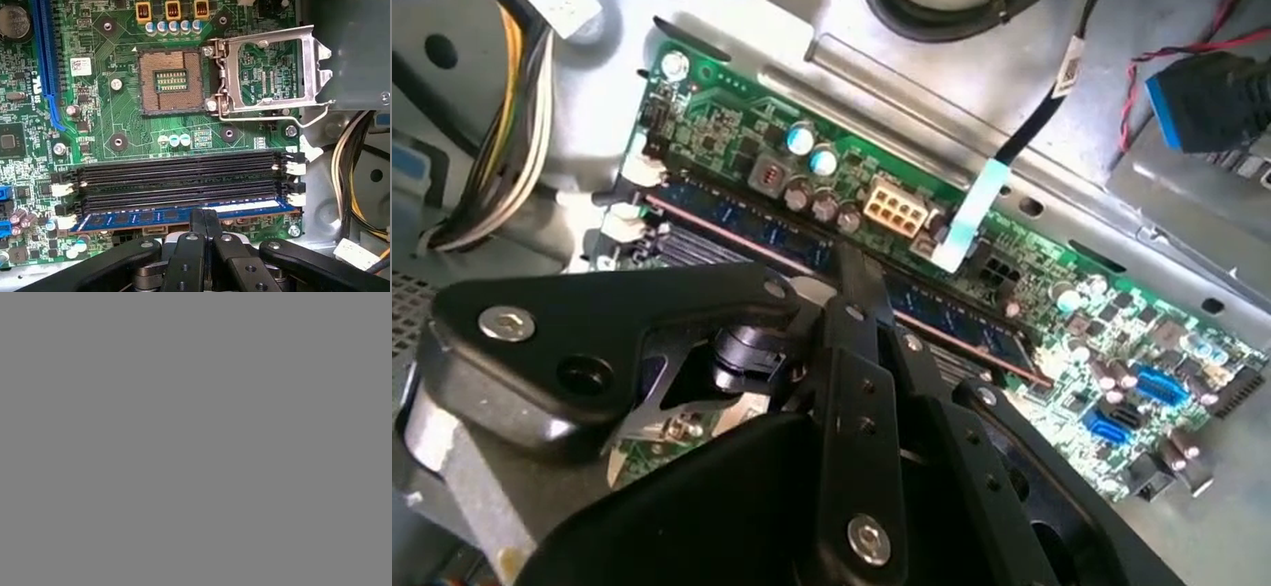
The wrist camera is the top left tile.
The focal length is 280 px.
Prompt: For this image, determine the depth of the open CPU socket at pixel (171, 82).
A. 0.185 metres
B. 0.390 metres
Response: A

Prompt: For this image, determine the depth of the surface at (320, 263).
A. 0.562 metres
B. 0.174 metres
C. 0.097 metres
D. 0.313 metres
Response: C

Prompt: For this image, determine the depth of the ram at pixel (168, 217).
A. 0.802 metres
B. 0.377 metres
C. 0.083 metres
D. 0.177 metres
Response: D

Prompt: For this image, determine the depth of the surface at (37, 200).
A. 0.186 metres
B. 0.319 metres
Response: A

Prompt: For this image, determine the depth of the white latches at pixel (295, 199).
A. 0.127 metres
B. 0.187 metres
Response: B

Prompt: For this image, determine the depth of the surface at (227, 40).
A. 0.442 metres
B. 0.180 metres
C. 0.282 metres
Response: B

